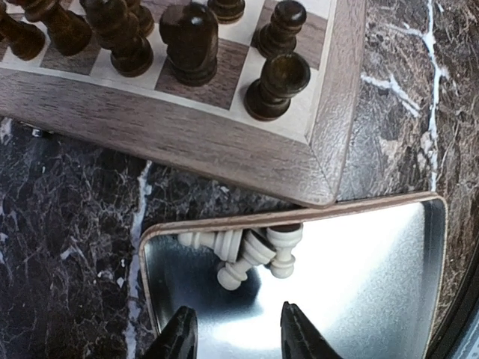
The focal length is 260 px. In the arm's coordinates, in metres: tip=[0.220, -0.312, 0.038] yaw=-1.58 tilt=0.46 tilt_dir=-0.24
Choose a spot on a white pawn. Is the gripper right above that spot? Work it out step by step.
White pawn: pixel (257, 250)
Going straight down, the gripper lands at: (233, 293)
Offset right in the image ~ 0.010 m
Offset up in the image ~ 0.025 m
Image right, in the arm's axes = (cos(yaw), sin(yaw)) = (cos(-1.58), sin(-1.58)) = (-0.009, -1.000)
Image up, in the arm's axes = (-sin(yaw), cos(yaw)) = (1.000, -0.009)
Move = offset right * image right + offset up * image up = 0.010 * (-0.009, -1.000) + 0.025 * (1.000, -0.009) = (0.025, -0.010) m
Target = tip + move = (0.220, -0.312) + (0.025, -0.010) = (0.245, -0.322) m
Distance to move = sqrt(0.025**2 + (-0.010)**2) = 0.027 m
Lined up (within 0.02 m)? 0.027 >= 0.02, so no
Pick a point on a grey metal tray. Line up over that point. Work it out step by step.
Grey metal tray: pixel (364, 282)
Going straight down, the gripper lands at: (233, 293)
Offset right in the image ~ 0.075 m
Offset up in the image ~ -0.003 m
Image right, in the arm's axes = (cos(yaw), sin(yaw)) = (cos(-1.58), sin(-1.58)) = (-0.009, -1.000)
Image up, in the arm's axes = (-sin(yaw), cos(yaw)) = (1.000, -0.009)
Move = offset right * image right + offset up * image up = 0.075 * (-0.009, -1.000) + (-0.003) * (1.000, -0.009) = (-0.004, -0.075) m
Target = tip + move = (0.220, -0.312) + (-0.004, -0.075) = (0.216, -0.387) m
Distance to move = sqrt((-0.004)**2 + (-0.075)**2) = 0.075 m
Lined up before the move (within 0.02 m)? 0.075 >= 0.02, so no
